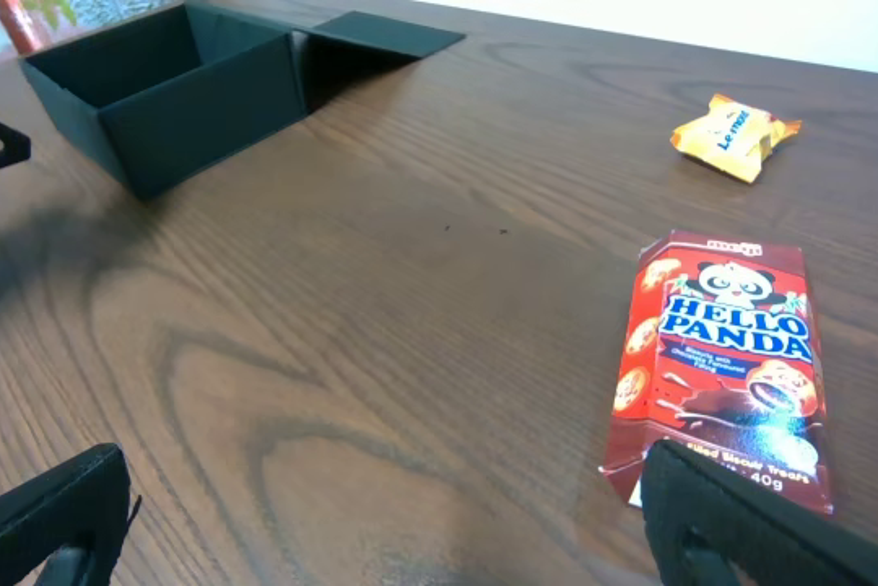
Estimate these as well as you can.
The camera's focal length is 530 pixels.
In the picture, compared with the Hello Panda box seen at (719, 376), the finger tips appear lower.
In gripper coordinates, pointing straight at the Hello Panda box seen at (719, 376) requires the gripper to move down.
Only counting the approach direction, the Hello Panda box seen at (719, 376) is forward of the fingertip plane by 10.6 centimetres.
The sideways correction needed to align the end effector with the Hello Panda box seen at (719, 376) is 13.7 centimetres right.
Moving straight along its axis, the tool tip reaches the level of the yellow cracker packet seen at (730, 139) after 30.7 centimetres.
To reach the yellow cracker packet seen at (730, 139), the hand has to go right.
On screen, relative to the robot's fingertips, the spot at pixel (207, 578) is lower.
